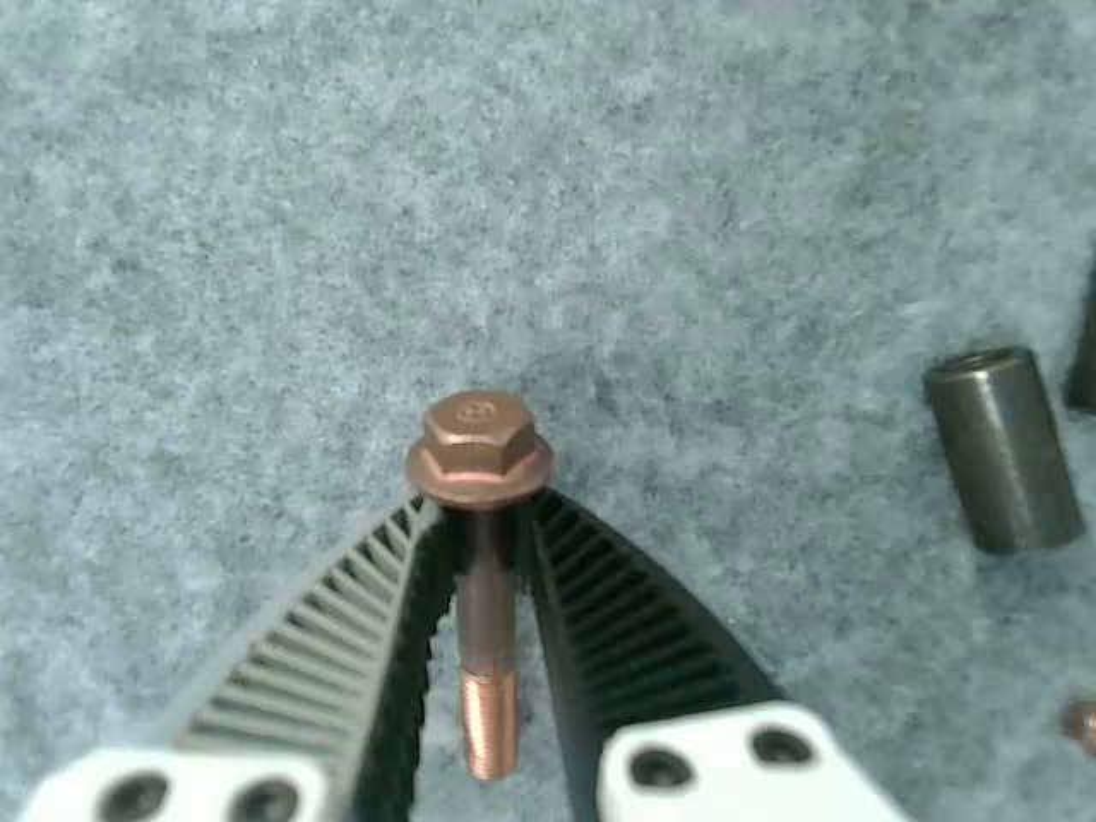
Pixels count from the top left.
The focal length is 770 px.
Which is at less depth: the loose black sleeve or the copper bolt? Return JSON.
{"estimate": "copper bolt"}
In the real world, how long is the loose black sleeve? I need it in cm. Return JSON.
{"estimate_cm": 3.6}
Straight-line distance, the loose black sleeve located at (1004, 449) to the copper bolt located at (483, 454)? I need it in cm. Return JSON.
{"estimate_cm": 9.2}
